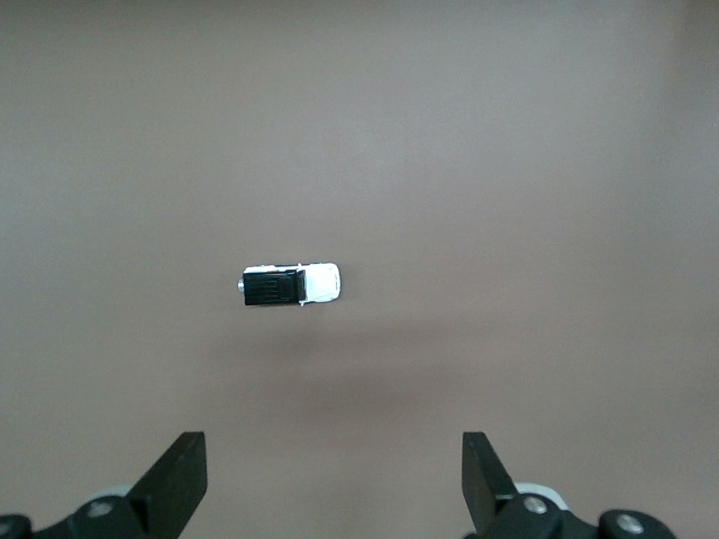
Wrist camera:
Q1. Find the depth of the spot at (538, 243).
A) 5.5 in B) 2.7 in C) 11.3 in D) 23.3 in
A1. D

Q2. How much distance separates the camera from the spot at (542, 373)?
A) 24.2 in B) 14.8 in C) 39.5 in
A2. A

Q3. Find the distance between the spot at (219, 522) and the camera.
A) 25.5 in B) 38.5 in
A3. A

Q4. Work out how far the spot at (61, 160) is from the spot at (542, 373).
A) 28.7 in B) 49.3 in C) 84.4 in
A4. A

